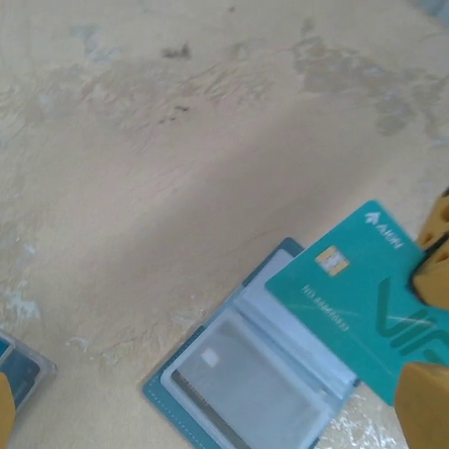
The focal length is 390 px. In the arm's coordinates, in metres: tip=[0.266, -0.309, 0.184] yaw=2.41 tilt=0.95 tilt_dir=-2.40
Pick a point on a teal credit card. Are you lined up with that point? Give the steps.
Teal credit card: at (381, 308)
Going straight down, the gripper lands at: (157, 421)
Gap right in the picture ~ 0.081 m
Gap up in the picture ~ 0.036 m
Picture right, in the arm's axes = (cos(yaw), sin(yaw)) = (cos(2.41), sin(2.41)) = (-0.744, 0.668)
Picture up, in the arm's axes = (-sin(yaw), cos(yaw)) = (-0.668, -0.744)
Move = gap right * picture right + gap up * picture up = 0.081 * (-0.744, 0.668) + 0.036 * (-0.668, -0.744) = (-0.084, 0.027) m
New position = tip + move = (0.266, -0.309) + (-0.084, 0.027) = (0.182, -0.282) m
Distance to move = sqrt((-0.084)**2 + 0.027**2) = 0.088 m
Lined up (within 0.02 m)? 0.088 >= 0.02, so no
